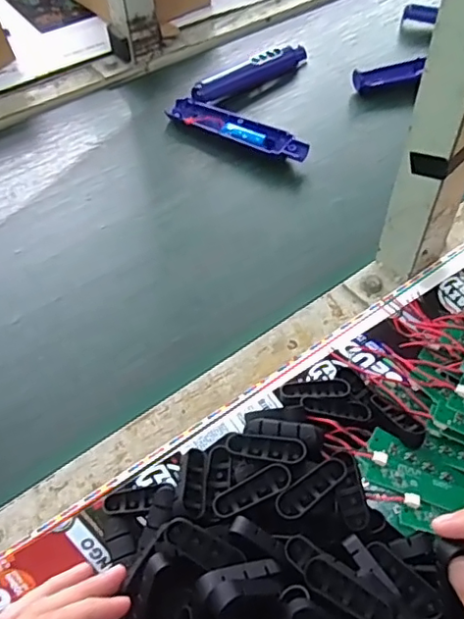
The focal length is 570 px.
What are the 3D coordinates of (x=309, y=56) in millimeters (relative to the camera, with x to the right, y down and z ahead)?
(103, -334, 759)

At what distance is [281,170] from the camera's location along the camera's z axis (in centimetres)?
63.2

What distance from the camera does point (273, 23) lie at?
0.815m

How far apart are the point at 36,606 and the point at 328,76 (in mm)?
667

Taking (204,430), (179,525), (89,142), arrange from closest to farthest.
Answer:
(179,525)
(204,430)
(89,142)

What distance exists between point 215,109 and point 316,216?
192 millimetres

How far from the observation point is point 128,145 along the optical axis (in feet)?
2.112

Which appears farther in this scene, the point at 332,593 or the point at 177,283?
the point at 177,283

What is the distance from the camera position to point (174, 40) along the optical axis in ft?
2.530

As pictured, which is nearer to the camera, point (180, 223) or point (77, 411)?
point (77, 411)

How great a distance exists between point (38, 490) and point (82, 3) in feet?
2.318

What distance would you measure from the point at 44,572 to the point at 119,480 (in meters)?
0.068

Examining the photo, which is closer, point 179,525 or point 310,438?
point 179,525

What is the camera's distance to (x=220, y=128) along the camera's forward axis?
0.638m

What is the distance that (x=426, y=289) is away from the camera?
480 mm

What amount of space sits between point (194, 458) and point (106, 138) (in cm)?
42.3

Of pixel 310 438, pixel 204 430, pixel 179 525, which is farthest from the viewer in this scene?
pixel 204 430

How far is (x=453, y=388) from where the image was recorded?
388 millimetres

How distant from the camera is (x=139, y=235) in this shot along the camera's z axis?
54.9 cm

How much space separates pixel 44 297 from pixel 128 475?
191mm

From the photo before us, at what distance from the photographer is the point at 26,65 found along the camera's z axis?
727 millimetres

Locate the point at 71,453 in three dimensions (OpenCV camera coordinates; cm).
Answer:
(-11.6, 10.4, 42.0)

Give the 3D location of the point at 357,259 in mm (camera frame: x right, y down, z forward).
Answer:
(114, -45, 515)
